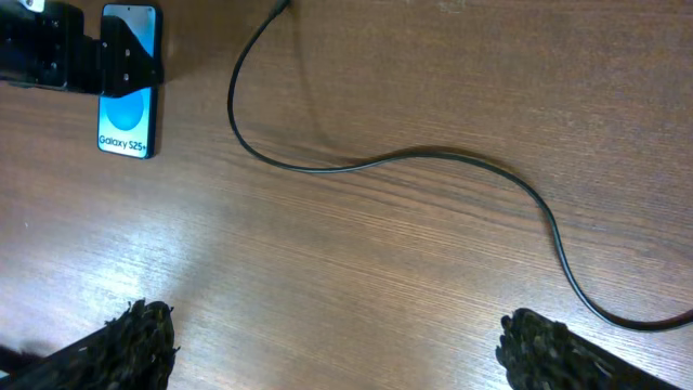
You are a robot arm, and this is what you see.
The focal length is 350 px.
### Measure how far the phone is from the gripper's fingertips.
approx. 38.6 cm

